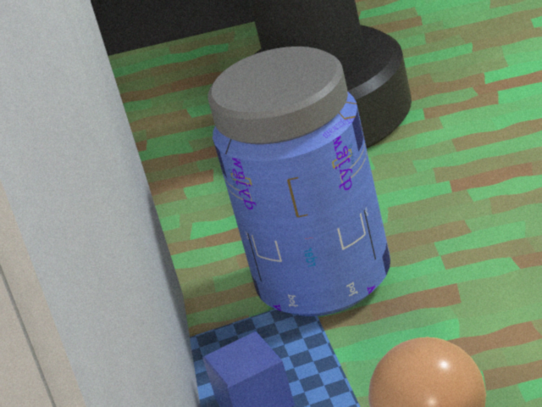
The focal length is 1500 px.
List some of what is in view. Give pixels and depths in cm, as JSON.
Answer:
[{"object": "jar", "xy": [299, 181], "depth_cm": 59.7}]

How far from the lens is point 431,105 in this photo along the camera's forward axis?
2.530 ft

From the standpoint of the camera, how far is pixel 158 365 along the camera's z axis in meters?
0.49

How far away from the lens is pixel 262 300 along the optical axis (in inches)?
25.52

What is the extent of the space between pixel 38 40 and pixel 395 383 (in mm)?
202

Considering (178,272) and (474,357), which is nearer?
(474,357)

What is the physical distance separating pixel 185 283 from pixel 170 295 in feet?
0.26

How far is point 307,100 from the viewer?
1.922ft

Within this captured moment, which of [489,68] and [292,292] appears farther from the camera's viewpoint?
[489,68]

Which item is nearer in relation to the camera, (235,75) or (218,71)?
(235,75)

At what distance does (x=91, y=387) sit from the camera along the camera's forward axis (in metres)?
0.33

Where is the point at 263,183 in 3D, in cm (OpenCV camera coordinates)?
(-0.3, -0.8, 60.0)

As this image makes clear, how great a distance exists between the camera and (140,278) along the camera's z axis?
503 millimetres

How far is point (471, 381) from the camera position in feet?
1.76

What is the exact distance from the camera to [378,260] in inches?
25.06

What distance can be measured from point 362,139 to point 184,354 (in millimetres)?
113

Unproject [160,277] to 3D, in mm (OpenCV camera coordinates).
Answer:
(-43, 29, 582)

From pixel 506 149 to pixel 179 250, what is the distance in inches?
6.43
